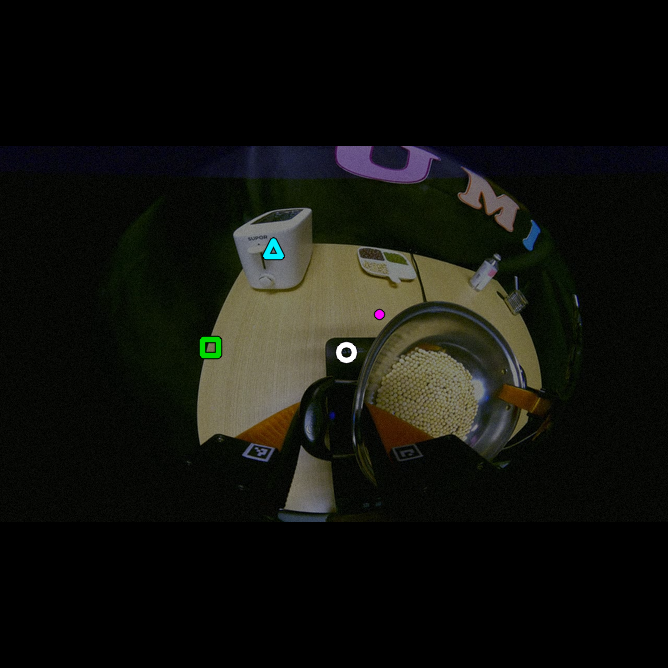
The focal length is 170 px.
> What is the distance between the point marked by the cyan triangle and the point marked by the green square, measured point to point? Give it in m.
Around 0.236 m
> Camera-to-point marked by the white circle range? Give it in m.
Around 0.211 m
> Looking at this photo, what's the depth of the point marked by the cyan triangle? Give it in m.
Around 0.233 m
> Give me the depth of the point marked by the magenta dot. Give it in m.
Around 0.320 m
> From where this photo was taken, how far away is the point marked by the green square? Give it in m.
Around 0.258 m
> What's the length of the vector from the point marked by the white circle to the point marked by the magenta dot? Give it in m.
Around 0.151 m
